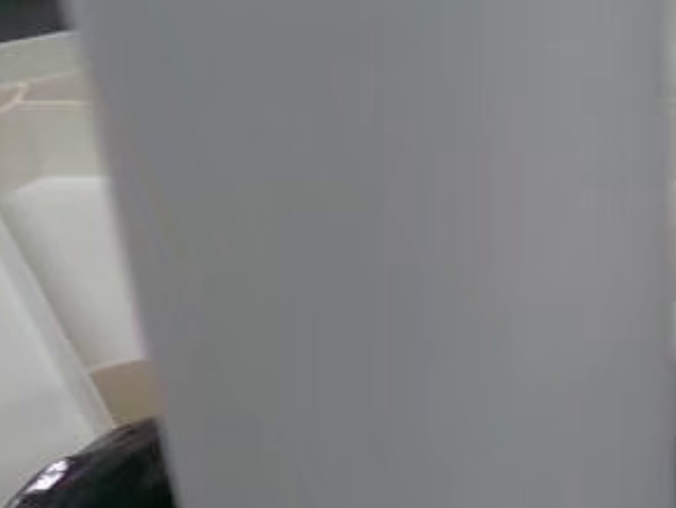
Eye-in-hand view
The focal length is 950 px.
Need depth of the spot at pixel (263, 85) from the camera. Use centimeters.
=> about 6.4 cm
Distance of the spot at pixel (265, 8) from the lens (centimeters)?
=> about 6.3 cm
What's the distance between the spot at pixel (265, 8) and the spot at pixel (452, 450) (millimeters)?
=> about 31 mm
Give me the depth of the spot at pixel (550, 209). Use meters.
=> about 0.067 m
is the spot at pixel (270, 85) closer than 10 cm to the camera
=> yes
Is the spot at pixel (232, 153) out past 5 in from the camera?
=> no
